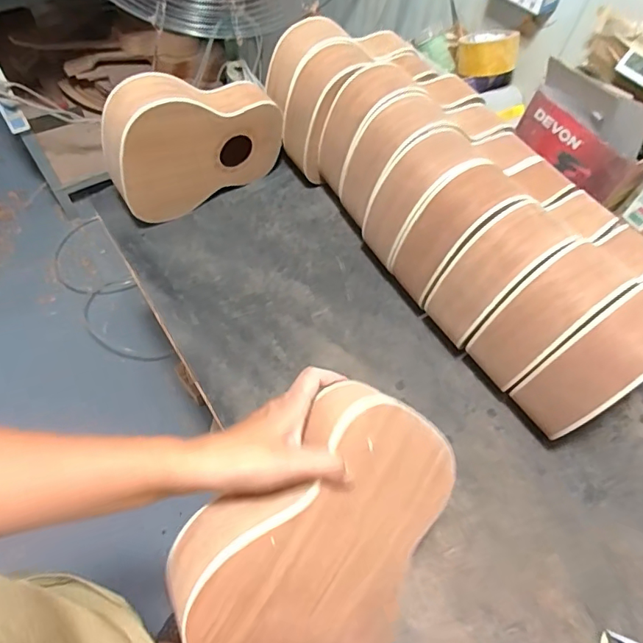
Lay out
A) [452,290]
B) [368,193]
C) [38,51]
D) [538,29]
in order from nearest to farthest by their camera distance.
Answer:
1. [452,290]
2. [368,193]
3. [538,29]
4. [38,51]

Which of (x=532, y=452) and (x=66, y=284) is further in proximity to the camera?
(x=66, y=284)

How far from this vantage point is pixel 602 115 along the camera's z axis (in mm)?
681

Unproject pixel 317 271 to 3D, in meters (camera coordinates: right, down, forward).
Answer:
(-0.007, -0.078, 0.738)

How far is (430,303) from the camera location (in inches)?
24.76

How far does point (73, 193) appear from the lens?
1705 millimetres

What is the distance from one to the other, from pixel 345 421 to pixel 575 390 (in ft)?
0.90

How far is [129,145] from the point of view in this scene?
2.031 feet

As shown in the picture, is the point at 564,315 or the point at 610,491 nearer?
the point at 564,315

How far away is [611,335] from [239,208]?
56.1cm

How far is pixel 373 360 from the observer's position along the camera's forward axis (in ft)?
2.22

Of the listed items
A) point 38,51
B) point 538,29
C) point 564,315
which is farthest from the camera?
point 38,51

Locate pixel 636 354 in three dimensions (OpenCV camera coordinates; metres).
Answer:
(0.306, 0.032, 0.480)

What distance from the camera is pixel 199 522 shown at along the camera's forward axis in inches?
16.22

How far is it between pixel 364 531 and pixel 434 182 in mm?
394

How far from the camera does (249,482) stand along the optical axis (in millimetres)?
378

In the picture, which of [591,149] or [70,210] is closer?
[591,149]

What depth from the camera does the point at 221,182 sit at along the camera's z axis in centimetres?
77.3

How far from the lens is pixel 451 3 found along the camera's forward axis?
94.8cm

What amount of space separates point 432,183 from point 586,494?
1.374 feet

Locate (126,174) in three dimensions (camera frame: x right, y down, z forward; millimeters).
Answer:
(-277, -208, 655)

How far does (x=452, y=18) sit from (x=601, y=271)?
72.0 centimetres

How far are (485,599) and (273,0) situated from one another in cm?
128.1
